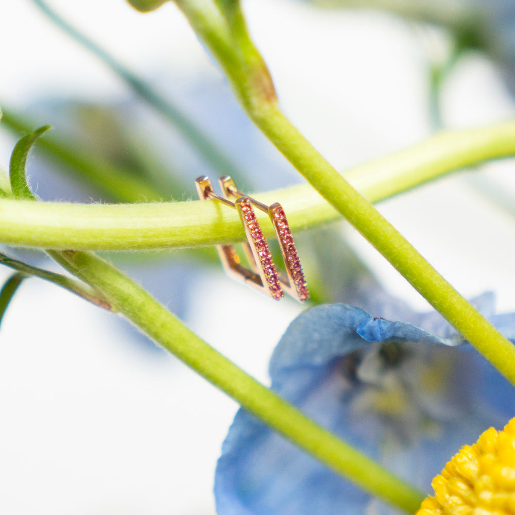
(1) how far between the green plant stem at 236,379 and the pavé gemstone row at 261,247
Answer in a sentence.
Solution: A straight line from the green plant stem at 236,379 to the pavé gemstone row at 261,247 would be 1.5 cm long.
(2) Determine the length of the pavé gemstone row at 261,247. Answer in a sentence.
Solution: The object referred to as the pavé gemstone row at 261,247 is roughly 1.2 cm long.
